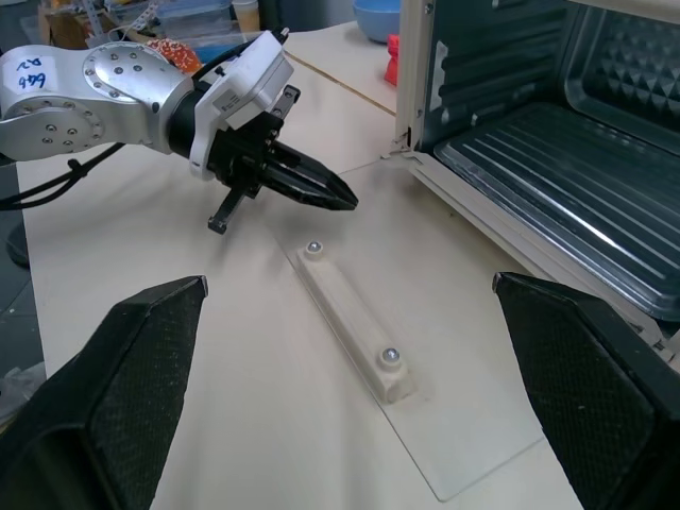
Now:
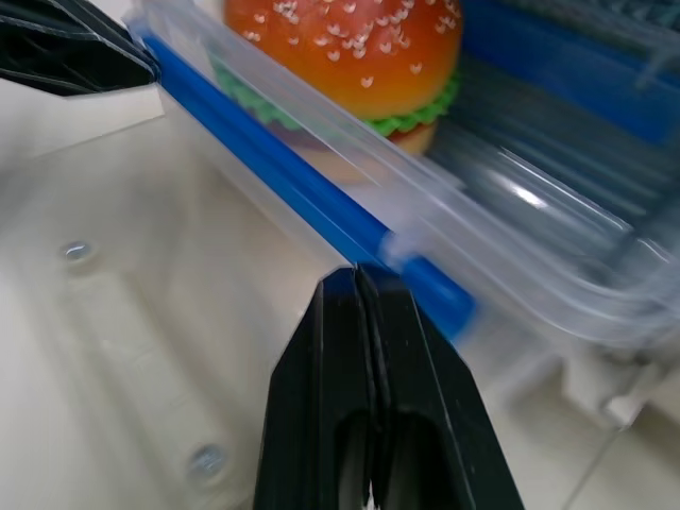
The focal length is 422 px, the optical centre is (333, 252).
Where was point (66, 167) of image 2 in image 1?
hidden
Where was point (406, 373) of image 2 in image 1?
on the gripper
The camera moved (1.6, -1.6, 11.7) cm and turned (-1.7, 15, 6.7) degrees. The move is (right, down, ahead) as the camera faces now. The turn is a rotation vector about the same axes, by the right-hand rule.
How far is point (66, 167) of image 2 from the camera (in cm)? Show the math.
Same point in image 1: hidden, so can't triangulate
Depth by eye: about 25.3 cm
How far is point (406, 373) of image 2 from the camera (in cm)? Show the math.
Same point in image 1: it moves with the camera, so can't triangulate
Depth by eye: about 6.1 cm
